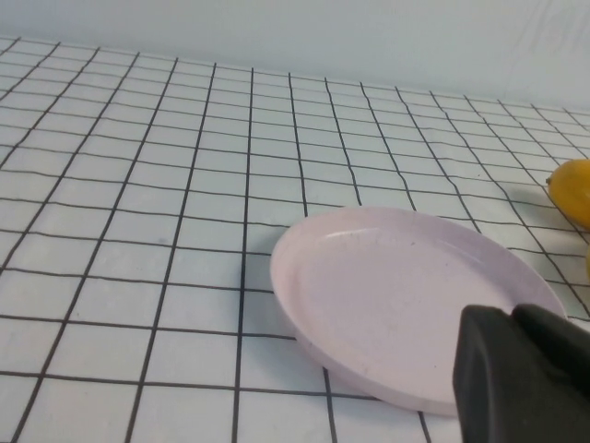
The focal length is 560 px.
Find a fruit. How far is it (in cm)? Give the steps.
Location: (568, 182)
Endpoints: (568, 161), (568, 216)
Size in pixels = 216 - 161 = 55 px
True size ≈ 4.8 cm
Distance = focal length × true size / size in pixels = 560 × 4.8 / 55 = 48.9 cm
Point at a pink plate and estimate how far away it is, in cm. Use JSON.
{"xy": [373, 283], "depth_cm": 38.0}
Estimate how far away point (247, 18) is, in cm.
69.5
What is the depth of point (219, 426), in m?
0.271
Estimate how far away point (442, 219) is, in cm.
42.8
